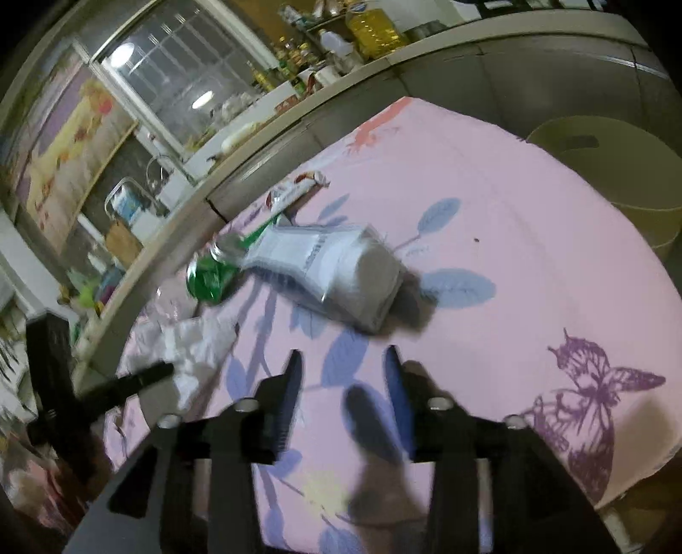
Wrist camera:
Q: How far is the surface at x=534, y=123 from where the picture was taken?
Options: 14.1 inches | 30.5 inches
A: 14.1 inches
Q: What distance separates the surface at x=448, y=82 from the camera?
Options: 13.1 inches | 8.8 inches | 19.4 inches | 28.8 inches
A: 19.4 inches
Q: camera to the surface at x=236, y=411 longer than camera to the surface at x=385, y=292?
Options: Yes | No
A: No
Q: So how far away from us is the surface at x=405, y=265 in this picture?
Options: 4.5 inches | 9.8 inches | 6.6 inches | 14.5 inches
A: 6.6 inches
